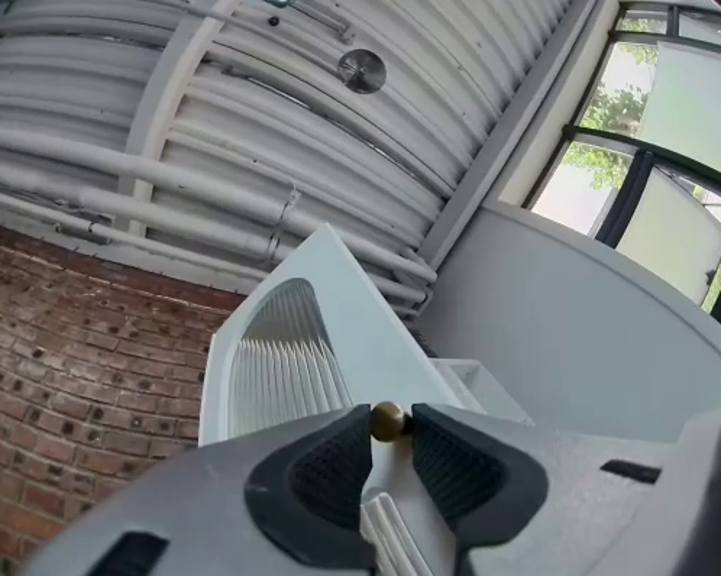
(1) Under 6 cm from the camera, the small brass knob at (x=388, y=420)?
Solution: No
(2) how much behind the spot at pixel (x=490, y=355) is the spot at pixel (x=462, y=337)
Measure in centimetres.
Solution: 19 cm
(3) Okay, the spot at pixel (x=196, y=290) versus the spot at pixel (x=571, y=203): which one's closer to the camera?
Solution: The spot at pixel (x=196, y=290)
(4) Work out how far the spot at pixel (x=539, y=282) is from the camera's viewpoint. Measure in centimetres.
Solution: 99 cm
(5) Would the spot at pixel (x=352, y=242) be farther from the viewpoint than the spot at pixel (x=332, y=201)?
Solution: No
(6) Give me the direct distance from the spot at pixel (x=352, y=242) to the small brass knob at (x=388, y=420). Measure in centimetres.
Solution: 100 cm
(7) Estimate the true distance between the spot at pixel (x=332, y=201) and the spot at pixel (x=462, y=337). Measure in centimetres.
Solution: 121 cm
